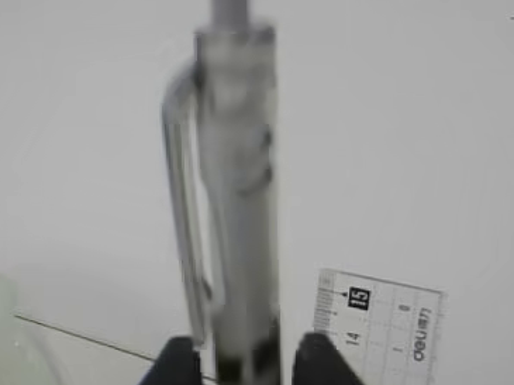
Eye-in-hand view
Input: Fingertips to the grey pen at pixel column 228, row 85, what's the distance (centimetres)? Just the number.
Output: 5.2
